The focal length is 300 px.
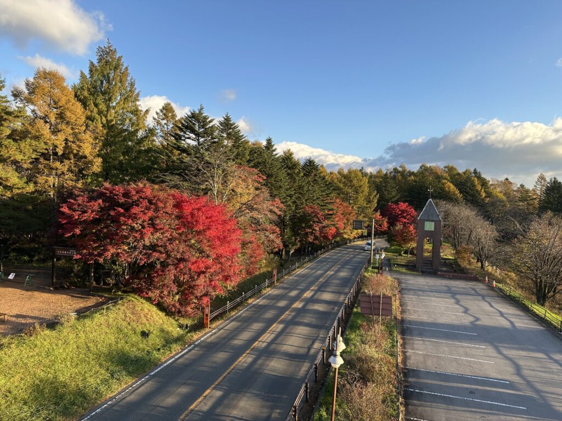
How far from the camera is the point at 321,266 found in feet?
114

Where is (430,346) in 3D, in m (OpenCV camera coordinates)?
(7.76, 7.07, 15.43)

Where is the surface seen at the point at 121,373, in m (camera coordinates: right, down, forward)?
(-6.17, 6.31, 11.46)

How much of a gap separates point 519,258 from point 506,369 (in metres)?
21.4

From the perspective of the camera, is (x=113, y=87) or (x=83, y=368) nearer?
(x=83, y=368)

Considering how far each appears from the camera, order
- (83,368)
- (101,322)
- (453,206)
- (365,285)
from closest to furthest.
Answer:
(83,368)
(101,322)
(365,285)
(453,206)

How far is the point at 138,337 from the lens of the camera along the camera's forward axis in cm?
1403

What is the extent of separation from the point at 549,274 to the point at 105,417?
1361 inches

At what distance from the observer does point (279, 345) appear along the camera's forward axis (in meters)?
14.6

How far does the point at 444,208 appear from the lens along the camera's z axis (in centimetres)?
5859

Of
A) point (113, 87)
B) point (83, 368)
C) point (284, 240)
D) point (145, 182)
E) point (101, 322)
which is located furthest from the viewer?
point (284, 240)

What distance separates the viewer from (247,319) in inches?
706

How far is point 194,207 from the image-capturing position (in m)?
16.9

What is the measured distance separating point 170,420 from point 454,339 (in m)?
14.8

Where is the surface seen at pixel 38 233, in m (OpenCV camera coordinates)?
(-22.23, 2.14, 27.19)

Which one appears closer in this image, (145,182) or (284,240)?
(145,182)

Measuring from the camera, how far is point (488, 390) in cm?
1158

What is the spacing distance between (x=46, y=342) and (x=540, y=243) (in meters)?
36.9

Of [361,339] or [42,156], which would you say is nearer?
[361,339]

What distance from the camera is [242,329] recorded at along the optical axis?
1655 cm

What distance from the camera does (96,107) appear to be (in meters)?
28.0

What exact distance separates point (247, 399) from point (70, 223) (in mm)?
13553

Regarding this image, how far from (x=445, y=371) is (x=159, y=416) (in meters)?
11.6
